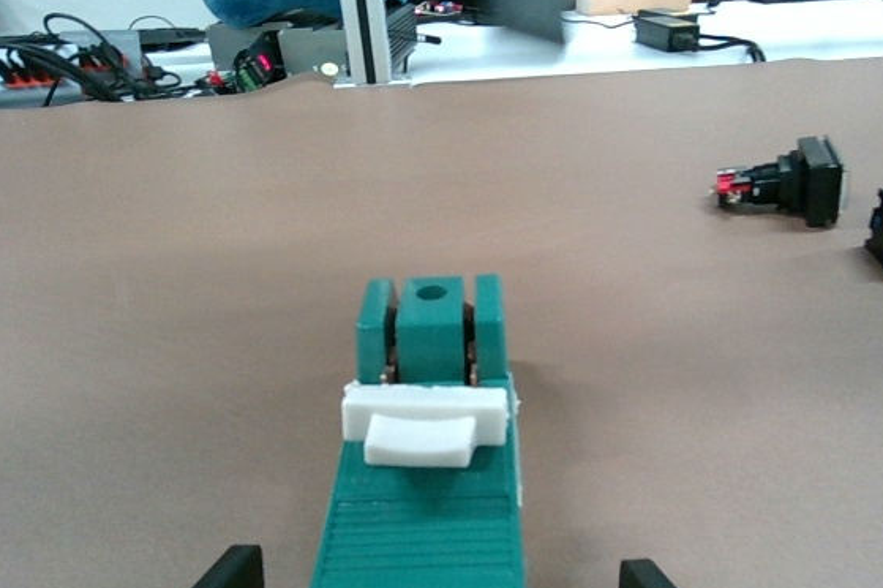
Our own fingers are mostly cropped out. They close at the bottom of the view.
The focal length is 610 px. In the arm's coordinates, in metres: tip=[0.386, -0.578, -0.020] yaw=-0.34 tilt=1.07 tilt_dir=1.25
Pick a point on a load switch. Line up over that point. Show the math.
Load switch: at (427, 511)
Where the gripper would land: (443, 584)
Gap right in the image: about 0.001 m
Gap up in the image: about -0.010 m (measured parallel to the ground, though from here the point appears above the landing spot)
Image right, in the arm's axes = (cos(yaw), sin(yaw)) = (cos(-0.34), sin(-0.34)) = (0.943, -0.333)
Image up, in the arm's axes = (-sin(yaw), cos(yaw)) = (0.333, 0.943)
Move = gap right * image right + gap up * image up = 0.001 * (0.943, -0.333) + (-0.010) * (0.333, 0.943) = (-0.002, -0.010) m
Goal = tip + move = (0.386, -0.578) + (-0.002, -0.010) = (0.384, -0.588) m
Length of the move = sqrt((-0.002)^2 + (-0.010)^2) = 0.010 m
Lined up before the move (within 0.02 m)? 0.010 < 0.02, so yes
